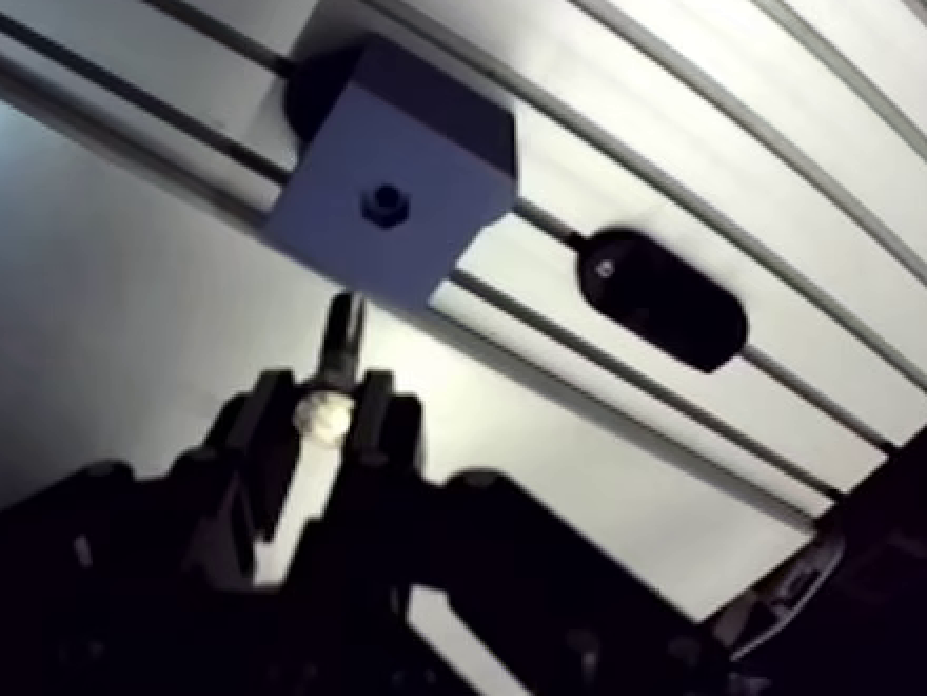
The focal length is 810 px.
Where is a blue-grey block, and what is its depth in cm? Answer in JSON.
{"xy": [399, 188], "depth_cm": 31.7}
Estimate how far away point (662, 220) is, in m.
0.386
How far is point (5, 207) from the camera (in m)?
0.378
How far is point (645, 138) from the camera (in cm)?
36.3
